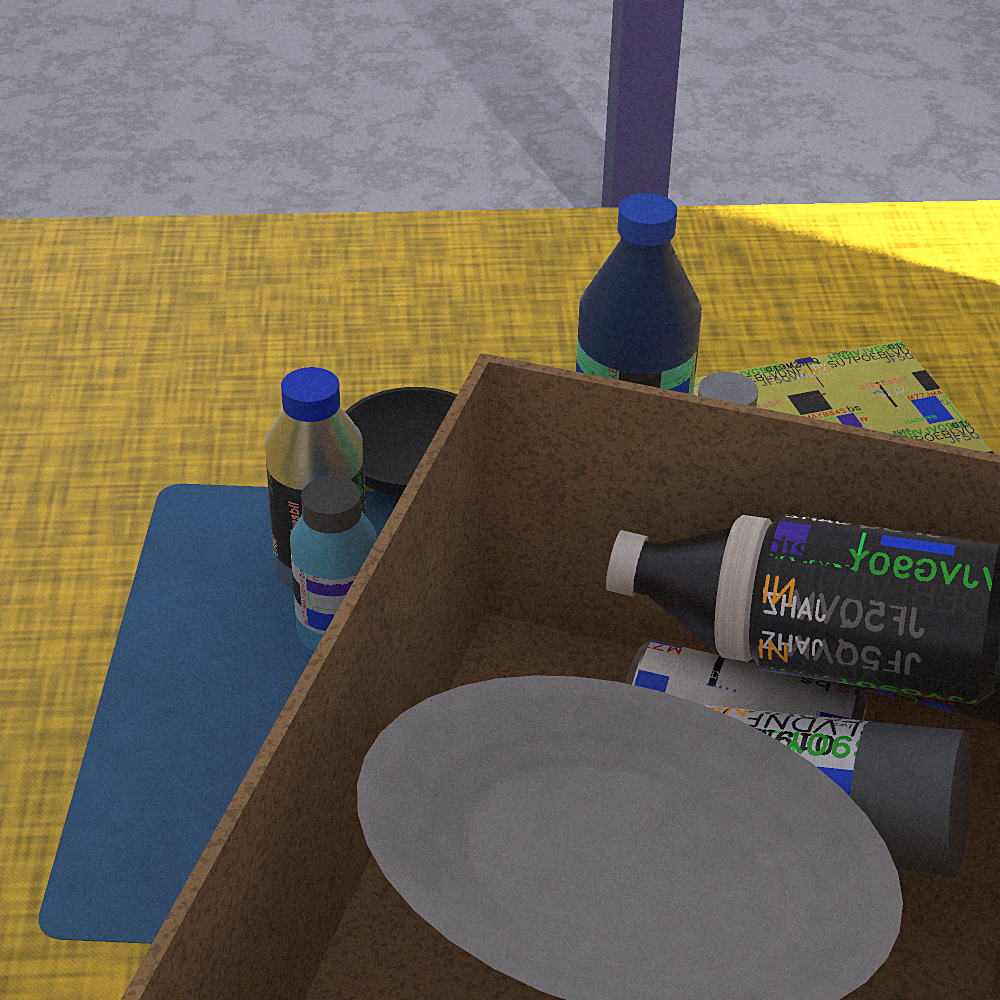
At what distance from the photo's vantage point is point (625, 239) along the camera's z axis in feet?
3.157

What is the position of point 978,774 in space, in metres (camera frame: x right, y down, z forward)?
(0.237, 0.136, 0.932)

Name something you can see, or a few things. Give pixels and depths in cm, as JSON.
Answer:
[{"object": "bottle", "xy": [327, 552], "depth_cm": 95.0}]

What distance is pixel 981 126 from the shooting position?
8.825ft

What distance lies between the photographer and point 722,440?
89.5 centimetres

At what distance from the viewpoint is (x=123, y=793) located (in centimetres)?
91.9

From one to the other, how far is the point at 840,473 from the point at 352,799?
10.77 inches

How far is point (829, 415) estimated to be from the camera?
114.0 centimetres

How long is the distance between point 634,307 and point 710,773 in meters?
0.291

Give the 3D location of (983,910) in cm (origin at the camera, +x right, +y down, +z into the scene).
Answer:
(22.3, 19.0, 86.8)

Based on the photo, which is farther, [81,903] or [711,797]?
[81,903]

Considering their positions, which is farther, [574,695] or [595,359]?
[595,359]

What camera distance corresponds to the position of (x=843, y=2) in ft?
9.819

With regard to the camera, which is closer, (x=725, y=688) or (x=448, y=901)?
(x=448, y=901)

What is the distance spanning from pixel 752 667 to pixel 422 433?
1.042ft

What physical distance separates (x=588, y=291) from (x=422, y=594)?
8.29 inches

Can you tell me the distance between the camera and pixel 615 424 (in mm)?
909

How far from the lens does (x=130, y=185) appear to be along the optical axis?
99.61 inches
